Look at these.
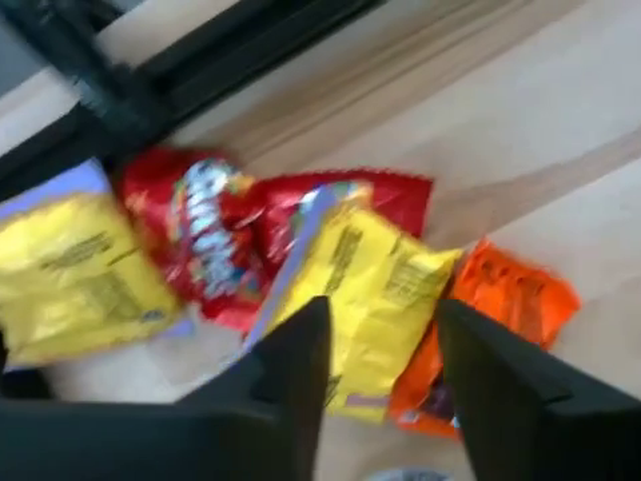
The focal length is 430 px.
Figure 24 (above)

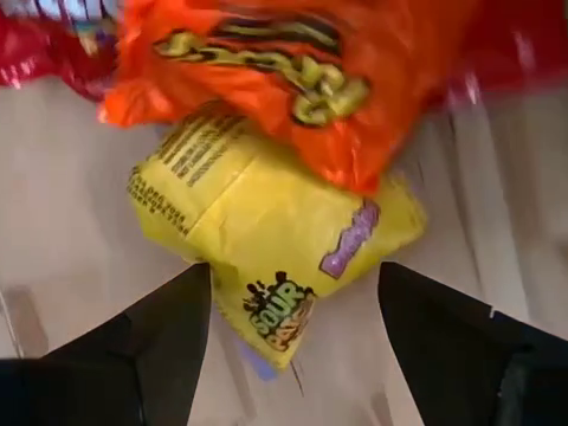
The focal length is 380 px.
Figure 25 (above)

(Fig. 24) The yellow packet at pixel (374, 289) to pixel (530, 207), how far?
About 7.0 centimetres
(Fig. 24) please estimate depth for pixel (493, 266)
About 14.4 centimetres
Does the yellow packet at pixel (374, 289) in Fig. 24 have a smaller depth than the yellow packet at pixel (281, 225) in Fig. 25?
No
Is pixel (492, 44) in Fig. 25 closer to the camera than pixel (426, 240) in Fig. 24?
Yes
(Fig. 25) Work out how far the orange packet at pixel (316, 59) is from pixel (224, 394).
About 11.0 centimetres
